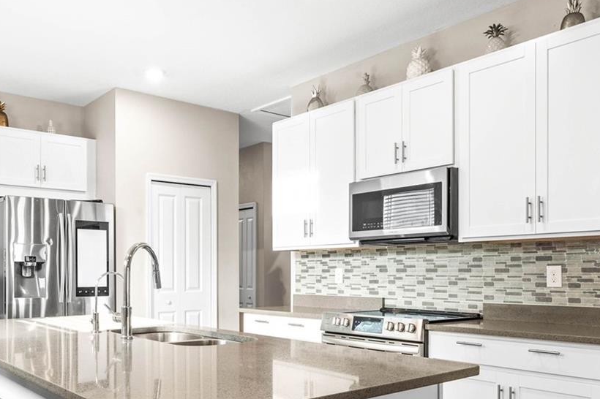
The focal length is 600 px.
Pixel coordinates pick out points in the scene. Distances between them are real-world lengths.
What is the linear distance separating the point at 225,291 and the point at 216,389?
14.4 ft

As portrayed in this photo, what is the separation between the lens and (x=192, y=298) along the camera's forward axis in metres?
5.32

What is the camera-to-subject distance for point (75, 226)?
15.4ft

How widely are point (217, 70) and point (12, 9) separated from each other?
5.31ft

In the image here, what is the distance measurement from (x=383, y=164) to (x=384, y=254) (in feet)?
2.31

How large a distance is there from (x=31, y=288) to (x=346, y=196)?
2.50 m

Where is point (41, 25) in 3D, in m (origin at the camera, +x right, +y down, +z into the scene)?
(-1.64, -1.09, 3.73)

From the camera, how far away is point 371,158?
4.11m

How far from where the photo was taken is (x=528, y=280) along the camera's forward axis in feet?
11.7

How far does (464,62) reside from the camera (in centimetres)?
380

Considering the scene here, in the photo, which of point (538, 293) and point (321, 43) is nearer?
point (538, 293)

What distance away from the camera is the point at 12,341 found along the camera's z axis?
6.82ft

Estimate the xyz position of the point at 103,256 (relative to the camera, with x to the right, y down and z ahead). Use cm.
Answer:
(-166, 48, 484)

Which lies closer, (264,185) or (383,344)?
(383,344)

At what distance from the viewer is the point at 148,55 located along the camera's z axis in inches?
171

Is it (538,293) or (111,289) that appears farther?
(111,289)

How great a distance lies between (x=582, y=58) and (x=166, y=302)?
140 inches

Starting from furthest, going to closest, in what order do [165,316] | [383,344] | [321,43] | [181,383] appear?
[165,316], [321,43], [383,344], [181,383]

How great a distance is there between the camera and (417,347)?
3.22 meters

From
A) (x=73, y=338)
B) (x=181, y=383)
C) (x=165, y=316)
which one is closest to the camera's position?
(x=181, y=383)

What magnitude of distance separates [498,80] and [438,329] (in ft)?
4.54

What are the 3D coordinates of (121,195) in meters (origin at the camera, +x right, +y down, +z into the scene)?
(-1.52, -0.03, 4.94)

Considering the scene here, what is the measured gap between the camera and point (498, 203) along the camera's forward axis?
11.3ft
